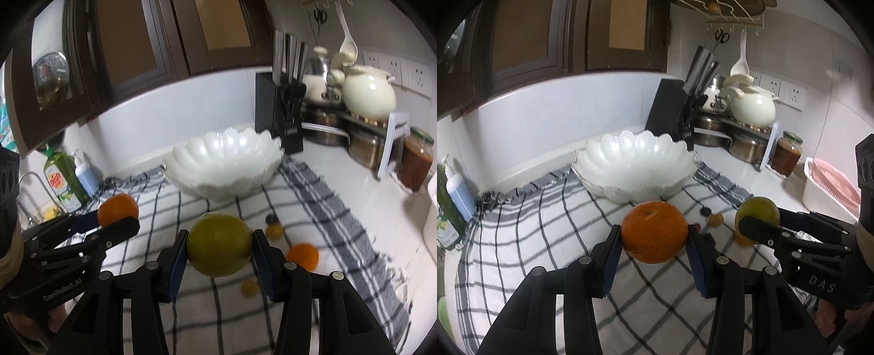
(1) How far does the camera sit from the white scalloped bowl located at (224, 161)? Report lengths in m. Reply in plain English.
Solution: Roughly 0.464 meters from the viewpoint.
(2) distance the green citrus fruit located at (220, 243) and the white scalloped bowl located at (224, 161)
Report lengths in m. Reply in plain English.
Solution: Roughly 0.381 meters in a straight line.
(3) Between pixel (254, 98) and the orange located at (118, 208), how far is it? Report lengths in m. Reply in plain English.
Solution: It's about 0.541 meters.
(4) Does the green citrus fruit located at (220, 243) or the orange located at (118, 208) sit farther from the camera? Reply in plain English.
Solution: That would be the orange.
(5) Could you check which is nearer to the camera, pixel (176, 158) or pixel (345, 174)? Reply in plain English.
Solution: Pixel (345, 174) is in front.
